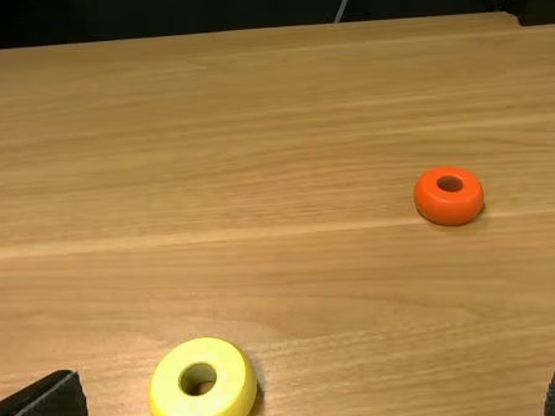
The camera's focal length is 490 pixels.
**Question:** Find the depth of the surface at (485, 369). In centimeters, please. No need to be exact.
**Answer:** about 22 cm

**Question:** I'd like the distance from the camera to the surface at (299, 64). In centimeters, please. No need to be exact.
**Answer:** about 50 cm

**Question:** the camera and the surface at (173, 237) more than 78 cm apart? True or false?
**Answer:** false

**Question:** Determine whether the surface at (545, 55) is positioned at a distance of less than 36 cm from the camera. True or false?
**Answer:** false

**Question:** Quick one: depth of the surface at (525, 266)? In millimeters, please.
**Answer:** about 269 mm

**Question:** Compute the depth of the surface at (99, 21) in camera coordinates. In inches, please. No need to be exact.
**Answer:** about 26 in

